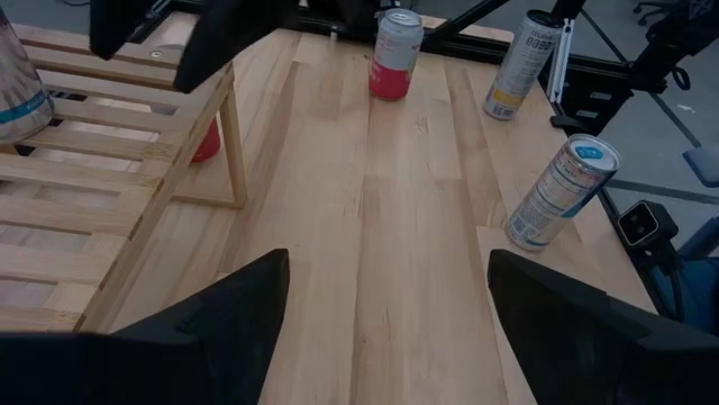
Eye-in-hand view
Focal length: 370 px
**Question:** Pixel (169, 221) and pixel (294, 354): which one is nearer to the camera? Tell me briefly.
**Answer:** Pixel (294, 354) is nearer.

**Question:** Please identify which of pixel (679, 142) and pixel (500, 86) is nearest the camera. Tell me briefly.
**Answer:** Pixel (500, 86) sits closer.

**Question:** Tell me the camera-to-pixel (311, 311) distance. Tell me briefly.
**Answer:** The depth is 34.3 cm.

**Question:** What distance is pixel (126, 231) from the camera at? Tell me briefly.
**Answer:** 17.7 cm.

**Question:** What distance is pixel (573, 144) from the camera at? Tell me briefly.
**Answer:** 34.8 cm.

